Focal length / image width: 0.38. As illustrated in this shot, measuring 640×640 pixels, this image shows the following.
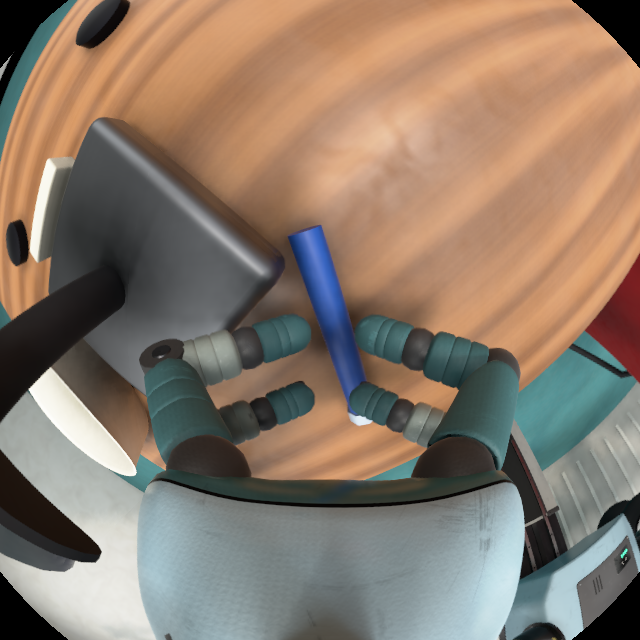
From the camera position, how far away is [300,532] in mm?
23

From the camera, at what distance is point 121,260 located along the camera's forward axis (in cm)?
8.9

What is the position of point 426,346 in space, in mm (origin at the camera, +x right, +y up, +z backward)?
(36, -9, -78)

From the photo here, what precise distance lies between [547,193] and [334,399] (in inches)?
7.60

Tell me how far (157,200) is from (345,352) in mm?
112

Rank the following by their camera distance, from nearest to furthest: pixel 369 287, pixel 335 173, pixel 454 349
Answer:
pixel 454 349, pixel 335 173, pixel 369 287

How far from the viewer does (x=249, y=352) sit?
8.1cm

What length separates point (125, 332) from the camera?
0.360 feet

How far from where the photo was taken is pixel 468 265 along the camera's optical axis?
0.368 ft

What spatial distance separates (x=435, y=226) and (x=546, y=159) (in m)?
0.093

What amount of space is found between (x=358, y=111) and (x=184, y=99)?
3.48 inches

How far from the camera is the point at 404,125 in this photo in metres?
0.082

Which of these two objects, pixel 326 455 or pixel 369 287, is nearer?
pixel 369 287

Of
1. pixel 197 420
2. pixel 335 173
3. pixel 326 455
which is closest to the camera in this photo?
pixel 197 420

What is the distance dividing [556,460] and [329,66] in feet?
15.637

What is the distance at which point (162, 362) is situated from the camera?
0.210ft

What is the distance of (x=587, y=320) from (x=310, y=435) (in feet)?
0.865

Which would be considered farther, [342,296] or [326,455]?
[326,455]

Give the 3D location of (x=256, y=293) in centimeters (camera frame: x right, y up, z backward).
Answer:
(-2.6, 1.1, -9.7)

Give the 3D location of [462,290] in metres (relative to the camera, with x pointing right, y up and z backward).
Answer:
(0.079, 0.016, -0.119)

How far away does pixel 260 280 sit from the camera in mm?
93

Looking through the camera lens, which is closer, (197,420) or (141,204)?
(197,420)

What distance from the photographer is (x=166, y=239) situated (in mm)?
85
